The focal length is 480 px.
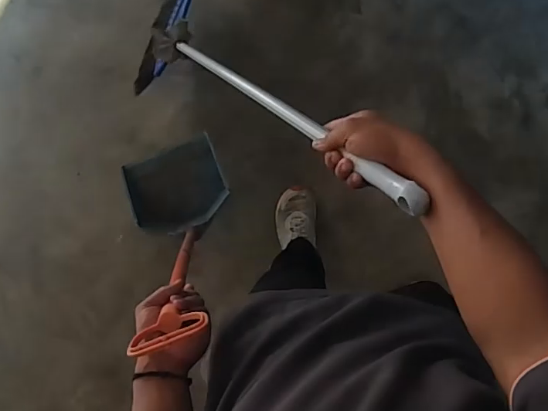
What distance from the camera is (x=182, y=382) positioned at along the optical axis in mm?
492

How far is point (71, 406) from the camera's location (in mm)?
1552

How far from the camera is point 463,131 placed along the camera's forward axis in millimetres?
1360

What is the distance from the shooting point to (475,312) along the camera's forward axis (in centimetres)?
36.5

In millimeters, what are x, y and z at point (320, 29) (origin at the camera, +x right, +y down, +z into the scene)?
(127, -518, 1329)

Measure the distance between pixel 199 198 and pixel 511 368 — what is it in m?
0.961

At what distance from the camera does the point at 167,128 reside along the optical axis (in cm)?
137.0

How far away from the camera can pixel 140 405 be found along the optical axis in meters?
0.466

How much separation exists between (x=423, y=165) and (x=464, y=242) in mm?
87

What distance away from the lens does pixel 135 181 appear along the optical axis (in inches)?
46.36

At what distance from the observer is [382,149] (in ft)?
1.520

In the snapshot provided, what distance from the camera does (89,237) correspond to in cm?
138.7

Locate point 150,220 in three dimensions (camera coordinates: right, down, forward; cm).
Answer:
(-31.3, 3.5, 118.5)

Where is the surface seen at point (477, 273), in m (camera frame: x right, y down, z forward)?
(0.167, 0.054, 0.365)
